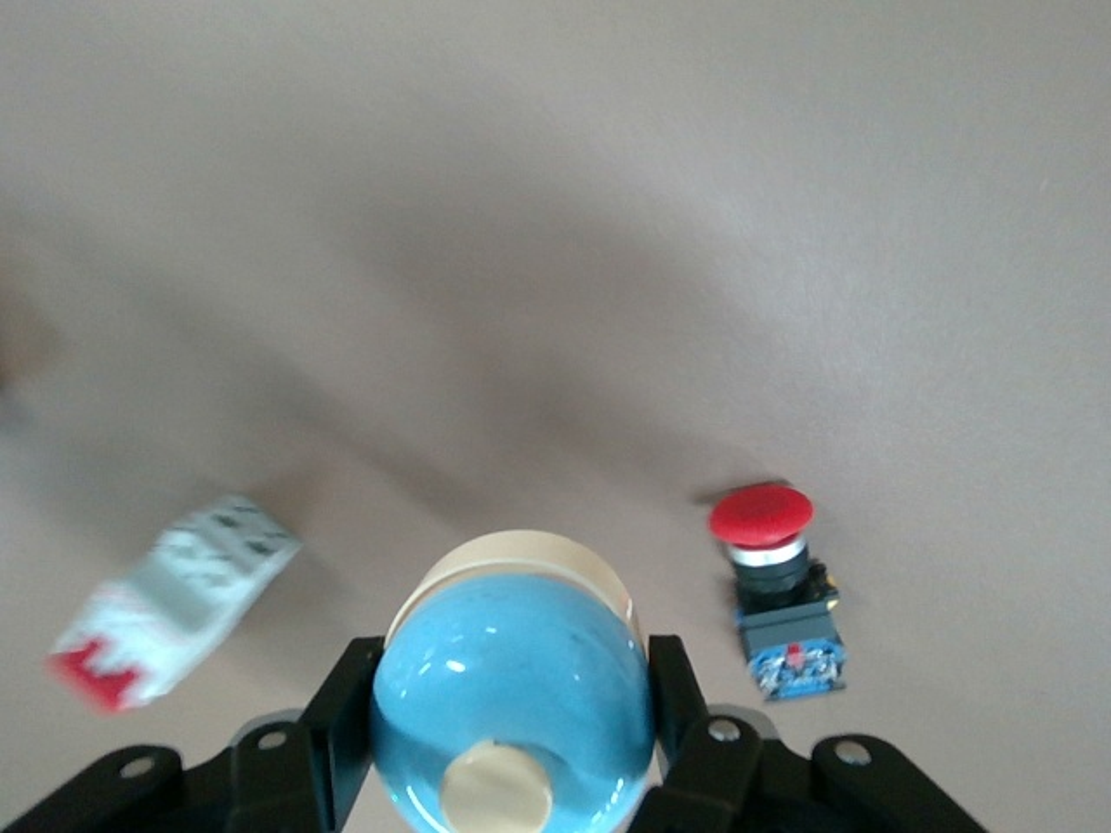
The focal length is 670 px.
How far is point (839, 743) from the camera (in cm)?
10.6
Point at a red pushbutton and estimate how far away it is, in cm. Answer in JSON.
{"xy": [761, 516], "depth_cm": 24.5}
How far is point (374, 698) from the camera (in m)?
0.132
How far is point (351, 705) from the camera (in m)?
0.128
